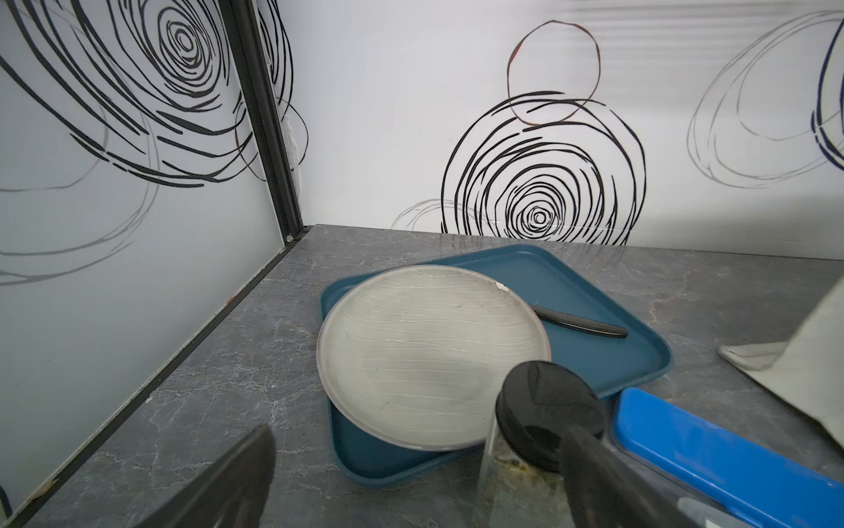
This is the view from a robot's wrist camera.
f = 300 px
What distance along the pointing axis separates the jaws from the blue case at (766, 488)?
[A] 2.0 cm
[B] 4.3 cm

[B]

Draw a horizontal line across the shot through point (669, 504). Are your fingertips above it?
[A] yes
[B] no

[A]

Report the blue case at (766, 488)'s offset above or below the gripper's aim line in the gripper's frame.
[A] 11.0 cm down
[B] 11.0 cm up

[A]

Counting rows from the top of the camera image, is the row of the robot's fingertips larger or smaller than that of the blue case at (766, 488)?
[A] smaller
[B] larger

[A]

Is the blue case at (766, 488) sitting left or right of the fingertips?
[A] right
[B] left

[A]

